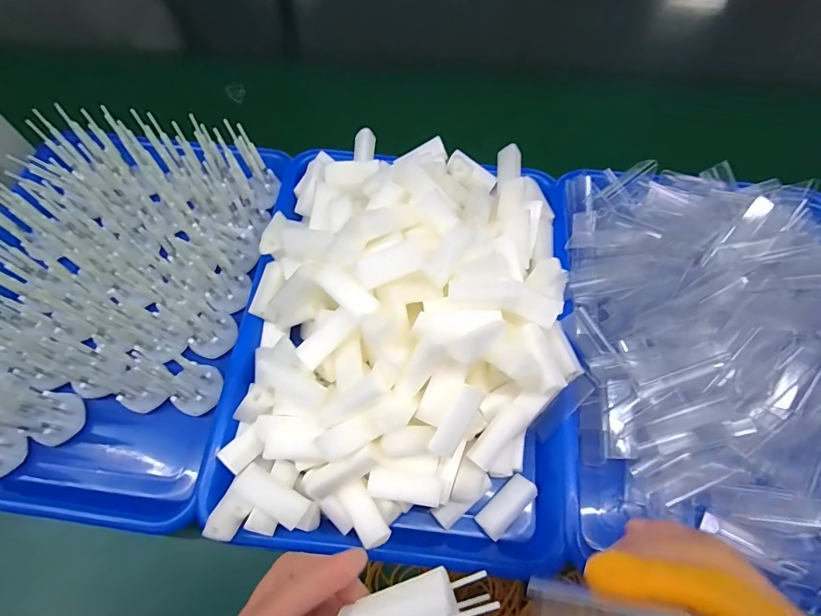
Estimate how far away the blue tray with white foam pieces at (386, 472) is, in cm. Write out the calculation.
Opposite edges: (375, 157), (378, 559)
Real size ≈ 29.0 cm
Apparent size = √((378 − 375)² + (559 − 157)²) = 402 px
Focal length ≈ 420 px
Distance from the camera = focal length × real size / apparent size = 420 × 29.0 / 402 = 30.3 cm
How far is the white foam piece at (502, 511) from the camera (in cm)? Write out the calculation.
Opposite edges: (532, 482), (485, 533)
Real size ≈ 4.8 cm
Apparent size = √((532 − 485)² + (533 − 482)²) = 69 px
Distance from the camera = focal length × real size / apparent size = 420 × 4.8 / 69 = 29.2 cm
